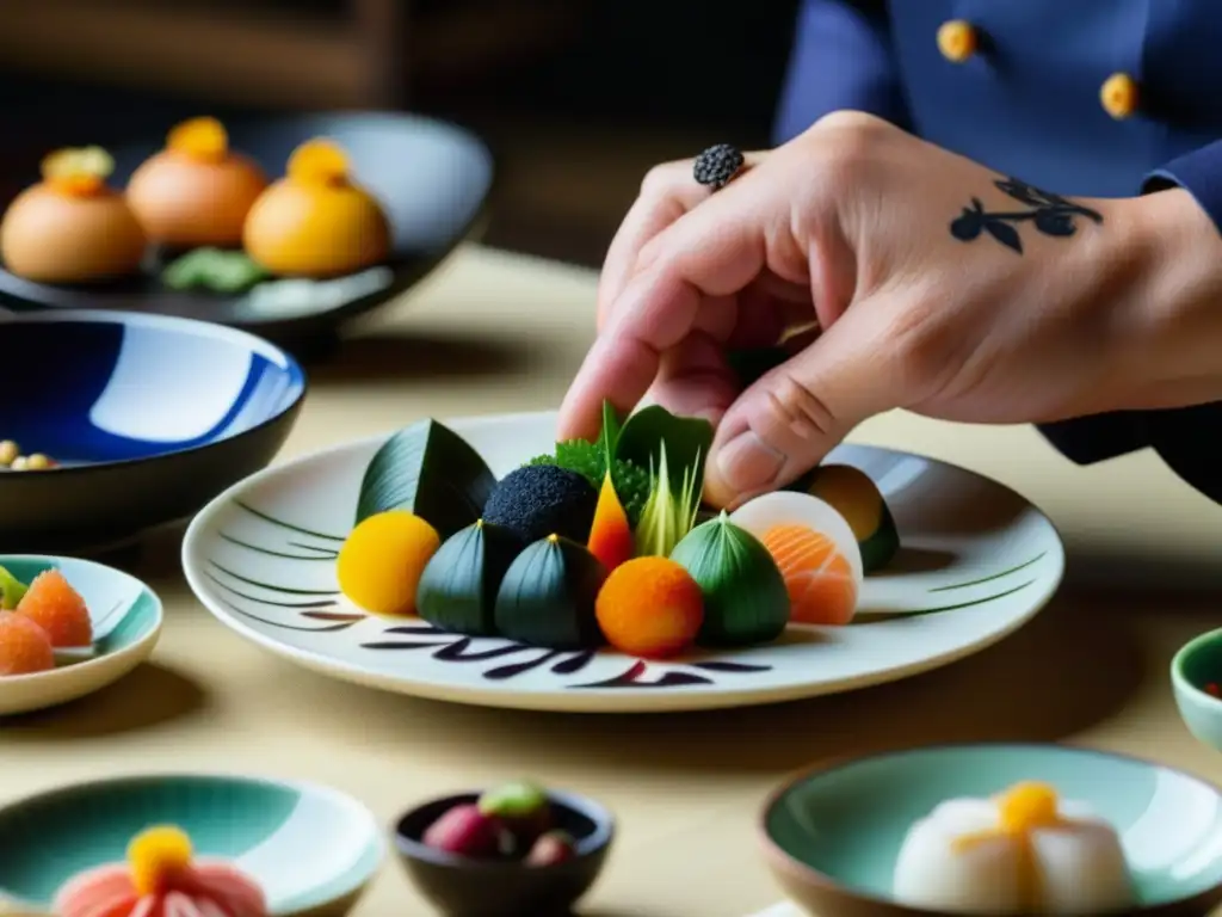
How wide do my fingers need to spread to hold the yellow sphere garnish at (x=387, y=561)? Tell me briefly. -> Around 3.2 cm across.
Give your best guess for how wide the orange sphere garnish at (x=650, y=608) is. Tell me briefly. -> About 3.0 cm, judging by the image.
width of the round peach-shaped sweet at (x=316, y=219)? Tell me briefly. -> Maybe 5.6 cm.
